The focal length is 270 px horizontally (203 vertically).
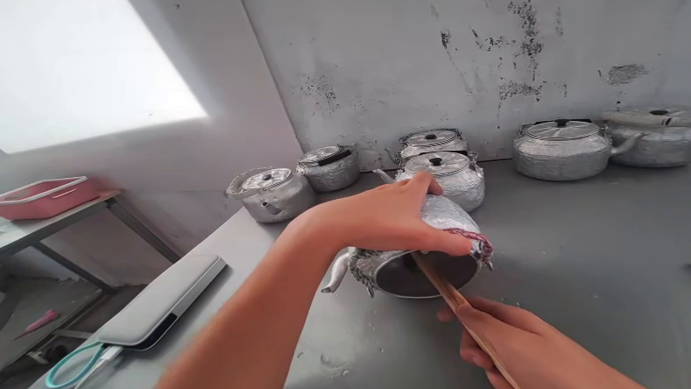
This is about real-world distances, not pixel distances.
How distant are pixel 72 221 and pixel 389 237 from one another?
1.285 meters

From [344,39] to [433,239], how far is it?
1.839ft

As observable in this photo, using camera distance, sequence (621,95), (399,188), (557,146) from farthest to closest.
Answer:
(621,95) > (557,146) > (399,188)

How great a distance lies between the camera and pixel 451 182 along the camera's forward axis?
39.9 centimetres

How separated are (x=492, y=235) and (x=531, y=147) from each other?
22.5 centimetres

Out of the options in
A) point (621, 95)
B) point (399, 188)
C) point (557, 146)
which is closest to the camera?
point (399, 188)

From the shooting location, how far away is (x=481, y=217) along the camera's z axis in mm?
431

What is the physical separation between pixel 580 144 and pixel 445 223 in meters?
0.354

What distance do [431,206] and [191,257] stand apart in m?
0.445

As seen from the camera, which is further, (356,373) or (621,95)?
(621,95)

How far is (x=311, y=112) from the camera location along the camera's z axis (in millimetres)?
655

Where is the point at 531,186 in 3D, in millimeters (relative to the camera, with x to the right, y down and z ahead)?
(337, -20, 470)

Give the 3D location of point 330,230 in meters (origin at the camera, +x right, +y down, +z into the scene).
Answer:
(-0.010, 0.034, 0.198)

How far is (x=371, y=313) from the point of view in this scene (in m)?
0.325

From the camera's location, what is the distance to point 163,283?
44.2 centimetres

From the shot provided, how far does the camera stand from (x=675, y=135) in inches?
14.75

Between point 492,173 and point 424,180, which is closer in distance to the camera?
point 424,180

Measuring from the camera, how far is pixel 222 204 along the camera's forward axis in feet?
3.554

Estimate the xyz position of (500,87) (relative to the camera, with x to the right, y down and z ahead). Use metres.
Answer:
(0.316, -0.286, 0.513)

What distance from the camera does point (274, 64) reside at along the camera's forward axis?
58.9 centimetres

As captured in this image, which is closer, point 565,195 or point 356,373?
point 356,373

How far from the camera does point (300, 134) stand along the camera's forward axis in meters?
0.714

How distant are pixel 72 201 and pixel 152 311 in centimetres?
96.5
